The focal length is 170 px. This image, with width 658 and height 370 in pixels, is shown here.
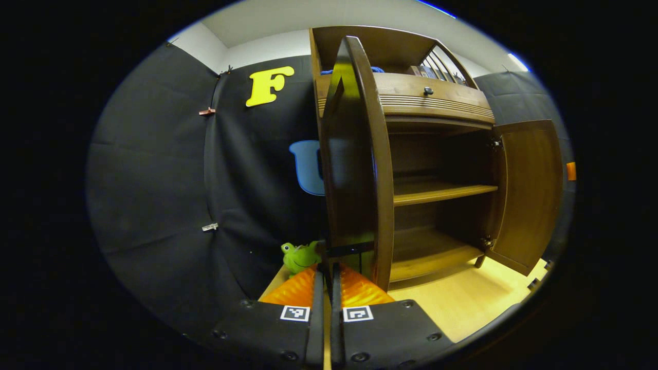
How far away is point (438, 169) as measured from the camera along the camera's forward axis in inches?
24.92

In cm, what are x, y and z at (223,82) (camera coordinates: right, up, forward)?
(-68.5, 77.5, 68.9)

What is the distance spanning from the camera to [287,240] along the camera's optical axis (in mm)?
877

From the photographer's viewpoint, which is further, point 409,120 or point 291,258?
point 291,258

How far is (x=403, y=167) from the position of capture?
0.646m

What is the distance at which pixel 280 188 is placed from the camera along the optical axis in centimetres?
82.0

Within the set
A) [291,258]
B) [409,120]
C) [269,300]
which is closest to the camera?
[269,300]

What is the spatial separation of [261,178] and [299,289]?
0.794 metres

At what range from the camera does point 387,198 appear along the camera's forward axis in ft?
0.363

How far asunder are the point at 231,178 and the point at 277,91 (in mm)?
601

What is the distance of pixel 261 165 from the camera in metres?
0.790

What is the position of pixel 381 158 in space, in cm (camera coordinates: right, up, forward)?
(3.7, 2.3, 10.7)

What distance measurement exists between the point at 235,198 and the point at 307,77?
87.7 centimetres

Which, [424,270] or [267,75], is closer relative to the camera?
[424,270]

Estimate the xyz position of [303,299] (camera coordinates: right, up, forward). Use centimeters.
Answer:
(-1.5, -7.6, 7.6)

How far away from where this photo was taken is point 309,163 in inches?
31.79

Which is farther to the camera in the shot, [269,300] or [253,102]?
[253,102]

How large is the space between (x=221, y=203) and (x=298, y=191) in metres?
0.445

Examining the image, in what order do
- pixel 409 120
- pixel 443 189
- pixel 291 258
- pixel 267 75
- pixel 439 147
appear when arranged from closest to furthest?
pixel 409 120, pixel 443 189, pixel 291 258, pixel 439 147, pixel 267 75

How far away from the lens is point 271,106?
0.744m

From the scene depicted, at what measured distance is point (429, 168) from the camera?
635mm

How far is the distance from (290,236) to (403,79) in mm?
943

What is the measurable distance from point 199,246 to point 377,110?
35.93 inches
